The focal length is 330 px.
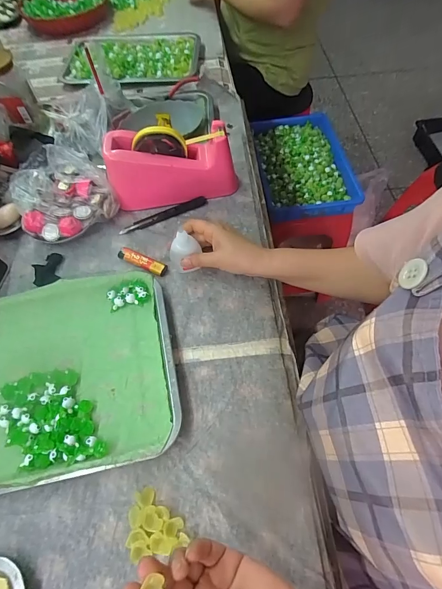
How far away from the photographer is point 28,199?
0.488m

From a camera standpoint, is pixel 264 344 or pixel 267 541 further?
pixel 264 344

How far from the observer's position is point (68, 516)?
1.141ft

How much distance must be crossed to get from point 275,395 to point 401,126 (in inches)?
65.75

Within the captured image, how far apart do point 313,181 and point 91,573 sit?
2.870 ft

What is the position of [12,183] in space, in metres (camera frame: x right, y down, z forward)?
(-0.329, -0.175, 0.498)

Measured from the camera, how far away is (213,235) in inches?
16.97

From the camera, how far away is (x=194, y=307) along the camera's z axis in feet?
1.508

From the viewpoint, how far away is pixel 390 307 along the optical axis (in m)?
0.258

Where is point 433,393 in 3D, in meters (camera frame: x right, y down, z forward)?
(0.125, 0.058, 0.204)

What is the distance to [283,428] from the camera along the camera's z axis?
384mm

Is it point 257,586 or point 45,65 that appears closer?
point 257,586

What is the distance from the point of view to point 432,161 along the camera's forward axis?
1.548m

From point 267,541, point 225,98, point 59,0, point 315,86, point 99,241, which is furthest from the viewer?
point 315,86

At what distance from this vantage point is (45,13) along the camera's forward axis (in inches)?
32.00

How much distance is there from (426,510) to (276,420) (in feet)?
0.591

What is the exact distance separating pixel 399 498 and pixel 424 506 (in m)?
0.014

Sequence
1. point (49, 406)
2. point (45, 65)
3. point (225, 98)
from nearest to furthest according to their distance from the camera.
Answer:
point (49, 406) → point (225, 98) → point (45, 65)

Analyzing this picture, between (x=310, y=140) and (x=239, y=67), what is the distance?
0.982ft

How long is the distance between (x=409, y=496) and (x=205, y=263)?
1.034 feet

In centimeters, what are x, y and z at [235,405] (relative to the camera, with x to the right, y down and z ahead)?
(1.7, 13.2, 39.7)

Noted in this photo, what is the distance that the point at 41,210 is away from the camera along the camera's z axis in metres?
0.482

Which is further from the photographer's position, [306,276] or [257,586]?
[306,276]
